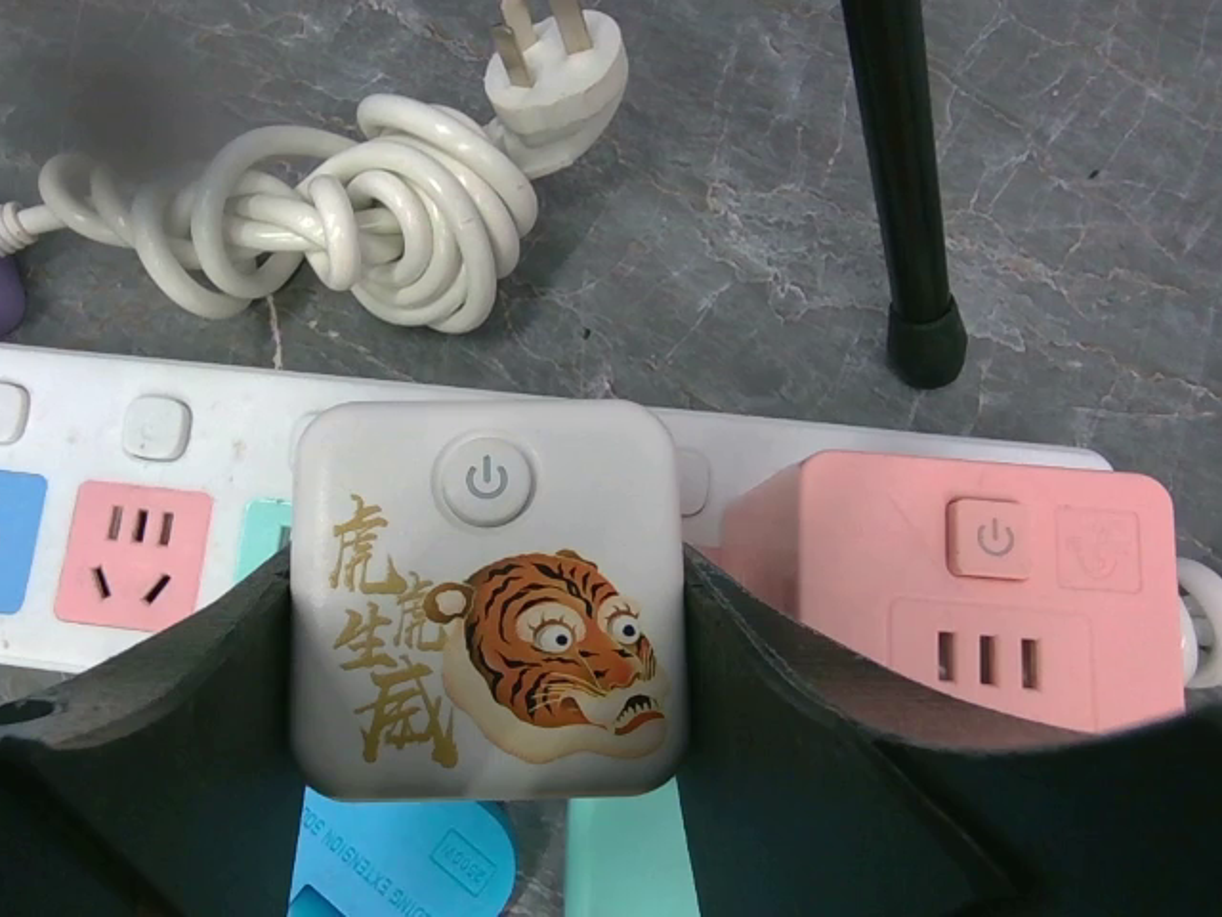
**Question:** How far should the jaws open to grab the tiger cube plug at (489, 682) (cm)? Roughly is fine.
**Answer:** It measures about 5cm.

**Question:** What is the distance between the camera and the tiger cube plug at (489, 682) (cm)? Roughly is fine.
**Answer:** Around 11cm.

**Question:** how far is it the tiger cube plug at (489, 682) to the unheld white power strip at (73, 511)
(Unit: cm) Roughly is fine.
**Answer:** I'd say 13cm.

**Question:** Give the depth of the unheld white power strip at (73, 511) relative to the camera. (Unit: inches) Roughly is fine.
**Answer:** That's 8in.

